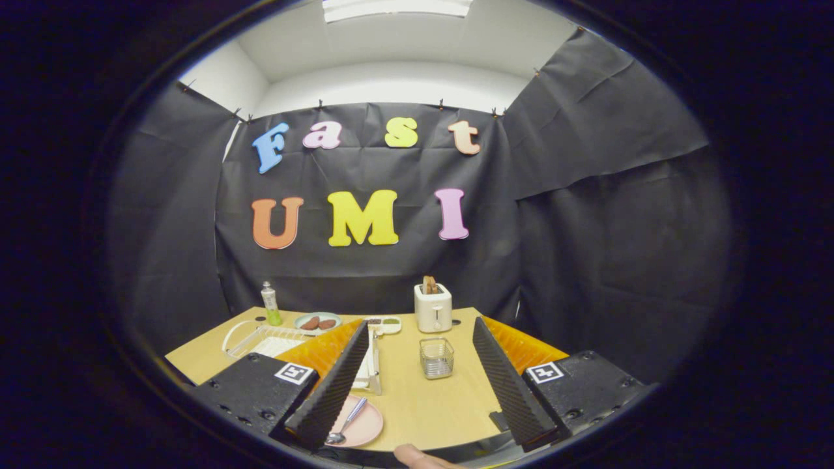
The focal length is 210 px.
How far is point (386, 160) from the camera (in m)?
1.055
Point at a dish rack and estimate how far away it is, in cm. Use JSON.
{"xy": [267, 339], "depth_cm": 48.9}
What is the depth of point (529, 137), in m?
0.915
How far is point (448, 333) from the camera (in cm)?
70.9
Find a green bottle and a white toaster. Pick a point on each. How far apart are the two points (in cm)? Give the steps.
Green bottle: at (270, 304), depth ≈ 64.1 cm
White toaster: at (433, 307), depth ≈ 70.5 cm
Difference in the image plane ≈ 65.3 cm
Depth difference = 70.5 - 64.1 = 6.4 cm
Total distance = sqrt(difference in the image plane^2 + depth difference^2) = sqrt(65.3^2 + 6.4^2) = 65.6 cm
